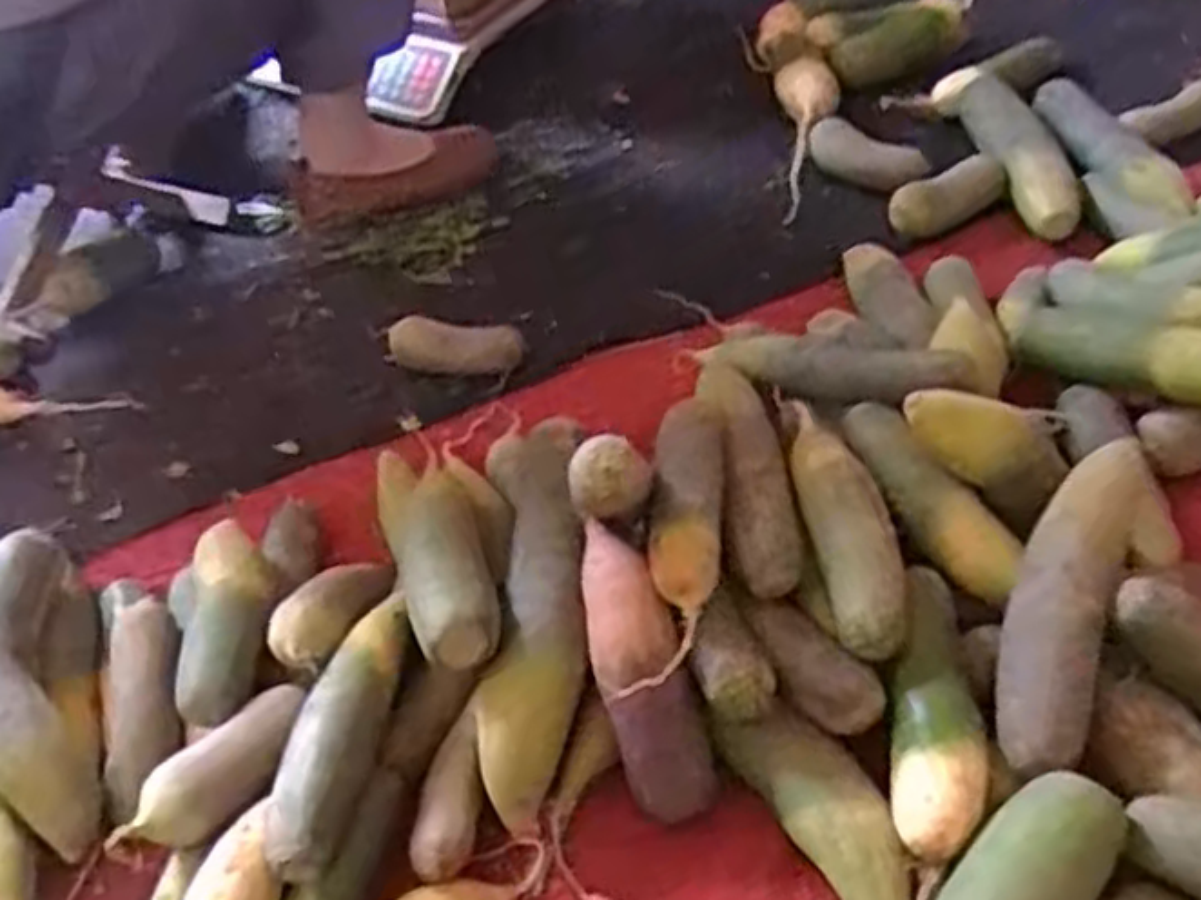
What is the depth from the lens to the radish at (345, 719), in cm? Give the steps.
Edges: (397, 589), (290, 883)
True size across the line of sight: about 19.0 cm
Size in the image = sqrt((397 - 290)^2 + (883 - 589)^2) = 313 px
Focal length: about 1220 px
Distance = focal length * true size / size in the image = 1220 * 19.0 / 313 = 74.1 cm
